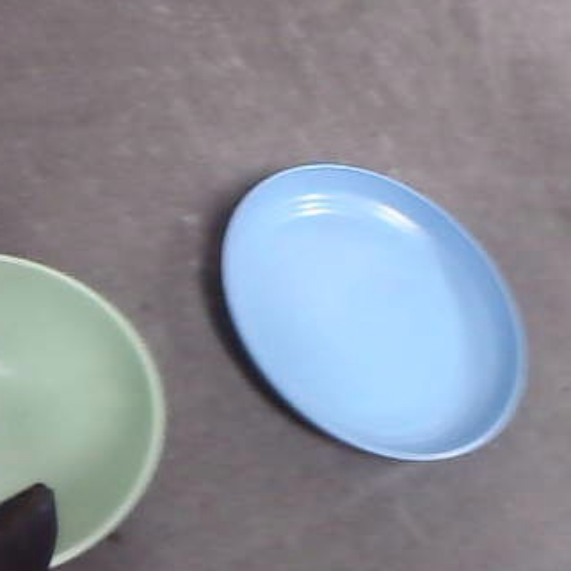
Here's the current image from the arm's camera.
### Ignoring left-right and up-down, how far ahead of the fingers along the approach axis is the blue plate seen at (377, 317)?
35.8 centimeters.

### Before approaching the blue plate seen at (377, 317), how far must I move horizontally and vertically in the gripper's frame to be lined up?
Right: 1.1 centimeters and down: 10.8 centimeters.

